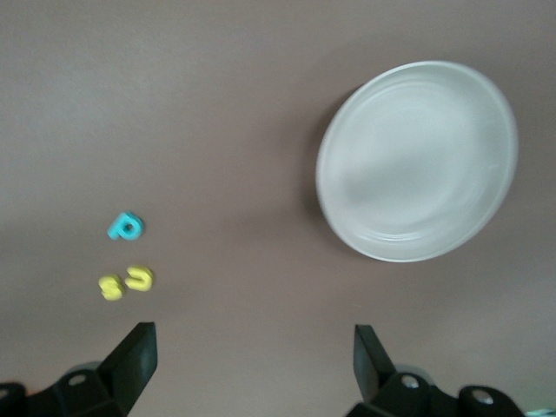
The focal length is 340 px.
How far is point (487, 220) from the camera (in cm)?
35.0
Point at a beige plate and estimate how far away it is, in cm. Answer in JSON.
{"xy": [417, 165], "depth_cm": 34.4}
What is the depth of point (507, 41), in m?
0.317
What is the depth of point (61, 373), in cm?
40.0
